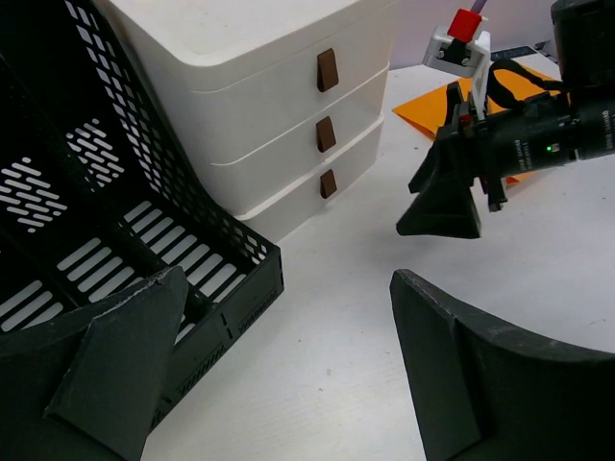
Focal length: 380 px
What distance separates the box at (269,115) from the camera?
35.4 centimetres.
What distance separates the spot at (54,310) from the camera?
43.1 centimetres.
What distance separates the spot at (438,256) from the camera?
46.9 centimetres.
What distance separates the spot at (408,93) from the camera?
67.8 centimetres.
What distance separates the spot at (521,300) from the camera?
43.2 centimetres.
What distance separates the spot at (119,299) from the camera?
10.6 centimetres.
